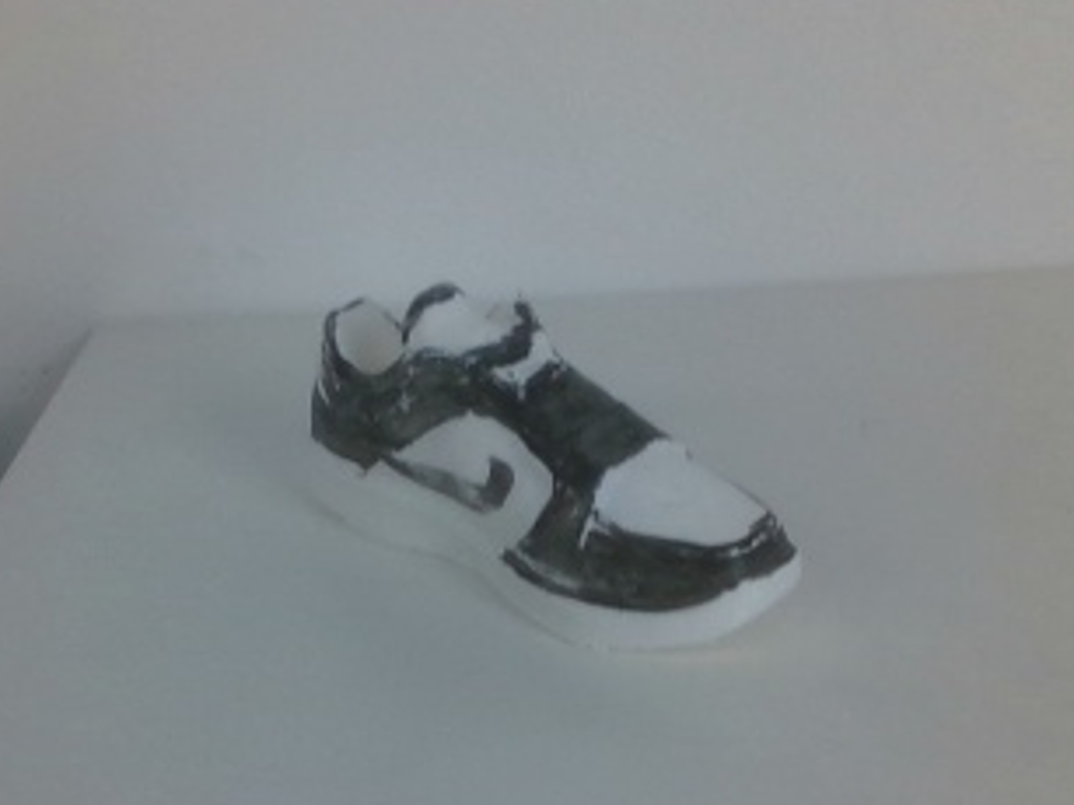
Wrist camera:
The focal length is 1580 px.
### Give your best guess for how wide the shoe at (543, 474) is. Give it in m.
0.06 m

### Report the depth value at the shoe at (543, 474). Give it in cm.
42 cm

